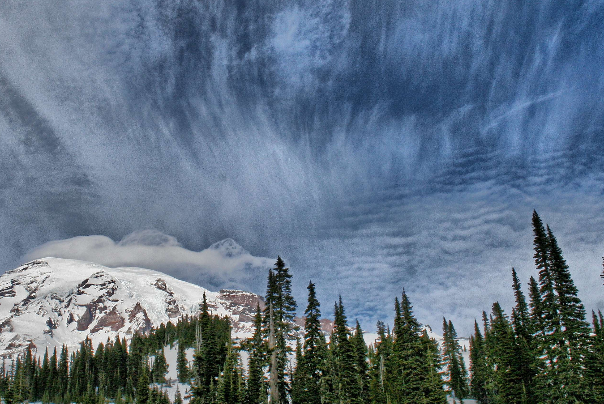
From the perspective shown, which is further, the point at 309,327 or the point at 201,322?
the point at 201,322

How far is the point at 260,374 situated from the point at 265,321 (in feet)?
17.8

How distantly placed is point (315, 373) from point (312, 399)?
8.59 ft

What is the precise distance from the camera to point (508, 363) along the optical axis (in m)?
54.7

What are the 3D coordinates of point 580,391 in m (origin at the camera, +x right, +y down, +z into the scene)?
(22.69, 15.63, 37.01)

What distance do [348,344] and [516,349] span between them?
23841 millimetres

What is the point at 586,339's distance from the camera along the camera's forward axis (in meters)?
38.6

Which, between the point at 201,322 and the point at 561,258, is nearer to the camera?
the point at 561,258

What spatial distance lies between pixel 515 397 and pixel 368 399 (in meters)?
19.5

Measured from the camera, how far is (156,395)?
72618 millimetres

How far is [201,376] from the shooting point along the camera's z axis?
50095 millimetres

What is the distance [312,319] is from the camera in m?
42.3

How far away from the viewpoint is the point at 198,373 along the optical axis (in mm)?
50189

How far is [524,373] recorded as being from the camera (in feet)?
176

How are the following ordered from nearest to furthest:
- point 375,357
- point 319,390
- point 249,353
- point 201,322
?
1. point 319,390
2. point 249,353
3. point 201,322
4. point 375,357

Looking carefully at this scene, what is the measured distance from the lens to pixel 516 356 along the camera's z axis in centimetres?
5454

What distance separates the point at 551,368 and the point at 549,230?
1248cm

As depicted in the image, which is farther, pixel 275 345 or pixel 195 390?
pixel 195 390

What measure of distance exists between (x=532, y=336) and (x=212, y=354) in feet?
132

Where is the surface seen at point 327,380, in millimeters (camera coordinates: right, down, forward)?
(2064, 15663, 37577)

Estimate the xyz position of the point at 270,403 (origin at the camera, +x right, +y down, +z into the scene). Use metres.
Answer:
(-2.91, 17.54, 36.96)

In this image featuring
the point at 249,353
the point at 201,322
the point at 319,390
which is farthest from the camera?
the point at 201,322

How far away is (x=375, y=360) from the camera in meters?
73.6
